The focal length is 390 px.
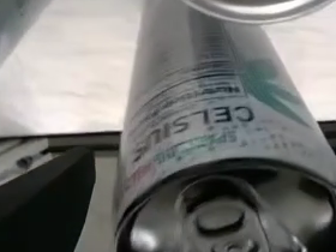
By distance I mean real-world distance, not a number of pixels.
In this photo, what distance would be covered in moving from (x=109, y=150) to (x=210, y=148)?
0.654 ft

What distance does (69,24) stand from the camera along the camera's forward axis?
0.714 ft

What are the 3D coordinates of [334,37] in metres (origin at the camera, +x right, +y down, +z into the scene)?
(0.098, -0.052, 0.222)

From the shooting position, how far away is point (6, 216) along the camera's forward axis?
2.72 inches

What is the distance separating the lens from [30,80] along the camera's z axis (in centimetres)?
24.0

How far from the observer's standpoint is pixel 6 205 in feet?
0.237

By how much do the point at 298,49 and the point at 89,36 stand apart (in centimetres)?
12.3

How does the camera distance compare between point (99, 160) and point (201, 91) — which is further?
point (99, 160)

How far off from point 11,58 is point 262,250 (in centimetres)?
19.6

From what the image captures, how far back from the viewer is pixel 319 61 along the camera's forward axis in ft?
0.761

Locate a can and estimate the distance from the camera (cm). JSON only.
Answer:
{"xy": [223, 165], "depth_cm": 7.2}

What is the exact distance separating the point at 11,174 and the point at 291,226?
0.705ft

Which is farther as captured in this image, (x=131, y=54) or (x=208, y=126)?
(x=131, y=54)

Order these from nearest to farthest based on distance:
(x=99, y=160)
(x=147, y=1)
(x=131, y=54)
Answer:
1. (x=147, y=1)
2. (x=131, y=54)
3. (x=99, y=160)

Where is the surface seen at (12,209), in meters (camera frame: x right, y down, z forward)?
(-0.027, 0.015, 0.071)

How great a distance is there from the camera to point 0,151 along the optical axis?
259mm

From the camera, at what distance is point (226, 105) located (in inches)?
3.30

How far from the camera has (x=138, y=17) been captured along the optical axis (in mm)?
215
